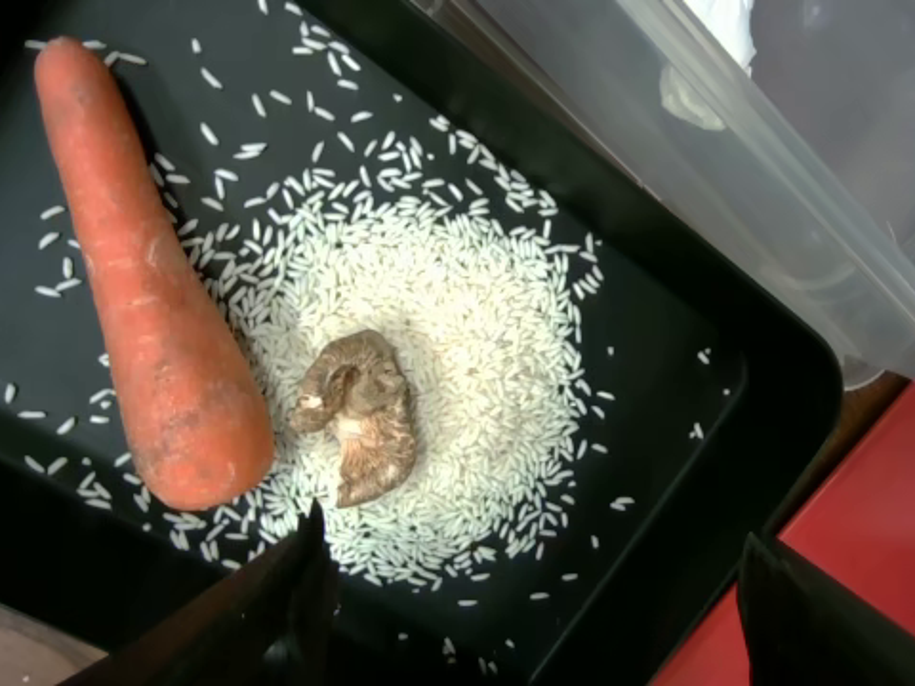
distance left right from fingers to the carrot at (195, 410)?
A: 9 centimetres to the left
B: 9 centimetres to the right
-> A
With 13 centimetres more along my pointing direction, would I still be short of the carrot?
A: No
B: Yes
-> A
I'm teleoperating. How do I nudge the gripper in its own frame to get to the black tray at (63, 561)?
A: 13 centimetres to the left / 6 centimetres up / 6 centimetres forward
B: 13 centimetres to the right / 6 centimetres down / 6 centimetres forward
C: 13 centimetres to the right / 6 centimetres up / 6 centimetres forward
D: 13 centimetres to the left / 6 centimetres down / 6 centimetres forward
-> D
